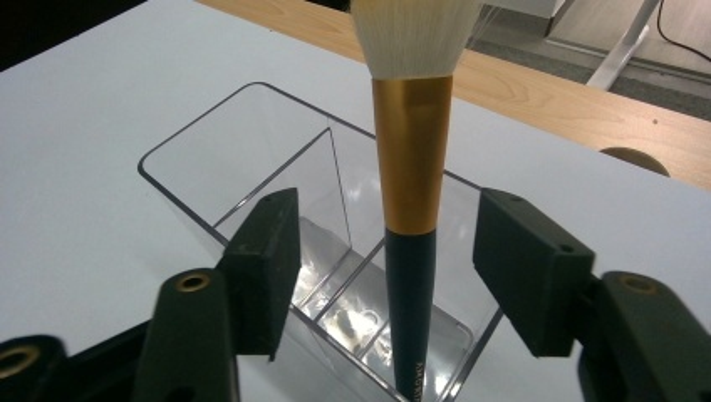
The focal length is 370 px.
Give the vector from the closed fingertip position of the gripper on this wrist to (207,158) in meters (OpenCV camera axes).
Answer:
(-0.071, -0.024, 0.041)

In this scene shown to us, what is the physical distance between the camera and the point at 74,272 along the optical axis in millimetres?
225

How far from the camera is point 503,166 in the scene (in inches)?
9.62

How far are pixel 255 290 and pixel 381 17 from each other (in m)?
0.055

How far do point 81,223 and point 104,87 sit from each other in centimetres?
16.6

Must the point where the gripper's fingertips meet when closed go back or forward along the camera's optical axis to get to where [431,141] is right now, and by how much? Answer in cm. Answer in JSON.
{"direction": "back", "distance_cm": 2.5}

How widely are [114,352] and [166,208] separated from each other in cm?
21.0

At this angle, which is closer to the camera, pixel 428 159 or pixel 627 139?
pixel 428 159

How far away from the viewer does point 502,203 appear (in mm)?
86

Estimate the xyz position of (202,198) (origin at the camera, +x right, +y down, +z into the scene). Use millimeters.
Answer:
(-66, -1, 157)

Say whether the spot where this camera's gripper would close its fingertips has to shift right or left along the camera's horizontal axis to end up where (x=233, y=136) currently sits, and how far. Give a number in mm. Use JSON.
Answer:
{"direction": "left", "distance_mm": 62}

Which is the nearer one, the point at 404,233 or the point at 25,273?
the point at 404,233

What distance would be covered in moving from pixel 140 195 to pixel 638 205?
327 mm

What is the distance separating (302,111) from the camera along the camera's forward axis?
0.146 m

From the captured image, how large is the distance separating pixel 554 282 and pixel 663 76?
5.353 feet

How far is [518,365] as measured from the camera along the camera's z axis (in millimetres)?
171

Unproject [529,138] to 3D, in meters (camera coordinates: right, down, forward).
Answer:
(0.124, -0.044, 0.258)

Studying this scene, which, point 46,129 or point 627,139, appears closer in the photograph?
point 627,139

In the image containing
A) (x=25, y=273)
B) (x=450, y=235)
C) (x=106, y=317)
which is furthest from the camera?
(x=25, y=273)

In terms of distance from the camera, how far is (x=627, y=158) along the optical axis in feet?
0.868

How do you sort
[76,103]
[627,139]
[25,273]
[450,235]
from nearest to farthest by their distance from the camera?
1. [450,235]
2. [25,273]
3. [627,139]
4. [76,103]

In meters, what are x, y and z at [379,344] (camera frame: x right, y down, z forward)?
(0.012, 0.071, 0.180)

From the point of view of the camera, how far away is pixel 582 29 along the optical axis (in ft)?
4.714

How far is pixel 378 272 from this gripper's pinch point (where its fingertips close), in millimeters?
97

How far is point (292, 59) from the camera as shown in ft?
1.136

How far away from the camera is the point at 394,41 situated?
6.6 centimetres

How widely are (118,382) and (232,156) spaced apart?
11.7 cm
